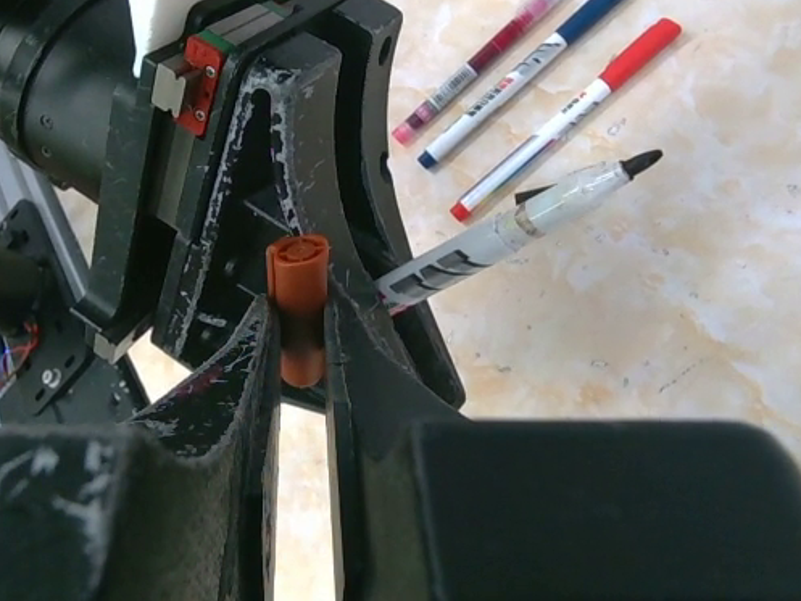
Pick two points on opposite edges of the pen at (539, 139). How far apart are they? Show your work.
Actual span ≈ 14.0 cm
Edges: (453, 215), (673, 23)
Span in the image = √((673 − 453)² + (215 − 23)²) = 292 px
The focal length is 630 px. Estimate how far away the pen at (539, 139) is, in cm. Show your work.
Depth = focal length × actual span / span in the image = 630 × 14.0 / 292 = 30.2 cm
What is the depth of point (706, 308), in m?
0.27
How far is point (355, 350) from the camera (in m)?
0.11
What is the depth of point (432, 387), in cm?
18.4
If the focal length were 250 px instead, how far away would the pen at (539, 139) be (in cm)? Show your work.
Depth = focal length × actual span / span in the image = 250 × 14.0 / 292 = 12.0 cm
